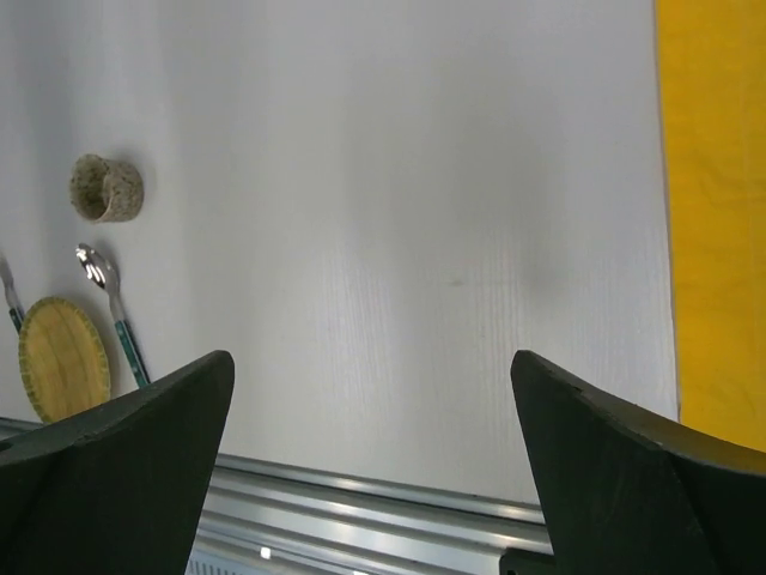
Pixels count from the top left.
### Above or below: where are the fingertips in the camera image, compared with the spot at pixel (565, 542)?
above

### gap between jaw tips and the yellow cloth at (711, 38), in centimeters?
29.5 centimeters

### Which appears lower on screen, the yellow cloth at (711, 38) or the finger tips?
the finger tips

